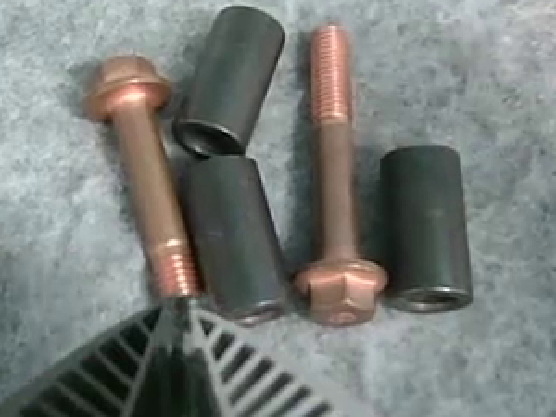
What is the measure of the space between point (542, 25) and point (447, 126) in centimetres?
4.1

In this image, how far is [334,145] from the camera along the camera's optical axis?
0.627ft

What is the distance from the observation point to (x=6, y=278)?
0.180 m

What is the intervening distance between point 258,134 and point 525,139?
64 millimetres

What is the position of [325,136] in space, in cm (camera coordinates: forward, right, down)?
(19.2, 1.1, -1.7)

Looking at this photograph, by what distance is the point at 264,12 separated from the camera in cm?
19.6

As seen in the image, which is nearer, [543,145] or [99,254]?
[99,254]

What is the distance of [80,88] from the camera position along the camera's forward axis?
0.200 m

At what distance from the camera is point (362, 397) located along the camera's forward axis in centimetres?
17.7

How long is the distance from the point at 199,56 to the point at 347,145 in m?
0.045

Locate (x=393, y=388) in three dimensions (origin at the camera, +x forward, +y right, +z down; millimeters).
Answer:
(179, 24, 38)

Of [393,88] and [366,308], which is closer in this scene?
[366,308]

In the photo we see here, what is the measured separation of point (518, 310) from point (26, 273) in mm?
108

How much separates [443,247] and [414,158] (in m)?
0.021

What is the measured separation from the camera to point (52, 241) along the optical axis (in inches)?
7.24

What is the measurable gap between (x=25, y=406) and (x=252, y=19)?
0.119m

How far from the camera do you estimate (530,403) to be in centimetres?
18.0

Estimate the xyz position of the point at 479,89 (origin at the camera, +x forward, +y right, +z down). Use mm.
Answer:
(209, 50, -29)

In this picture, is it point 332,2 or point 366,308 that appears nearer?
point 366,308

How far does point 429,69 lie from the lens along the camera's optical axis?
0.210m

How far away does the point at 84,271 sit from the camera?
0.597 ft
